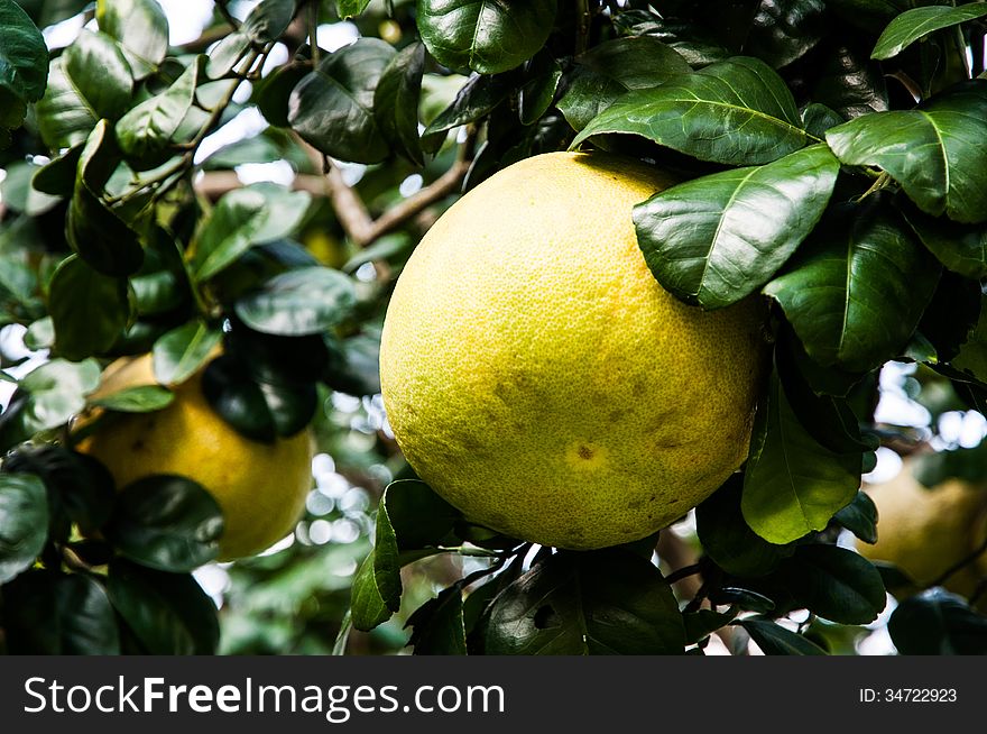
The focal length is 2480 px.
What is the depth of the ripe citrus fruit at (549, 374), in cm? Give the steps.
Edge pixels: (572, 152), (572, 549)
Actual size ≈ 14.0 cm
Size in the image = 549 − 152 = 397 px
Depth = focal length × actual size ÷ size in the image = 2480 × 14.0 ÷ 397 = 87.5 cm
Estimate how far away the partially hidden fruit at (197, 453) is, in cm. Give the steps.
Edge pixels: (93, 394), (302, 517)
Actual size ≈ 12.4 cm
Size in the image = √((302 − 93)² + (517 − 394)²) = 243 px
Depth = focal length × actual size ÷ size in the image = 2480 × 12.4 ÷ 243 = 126.6 cm
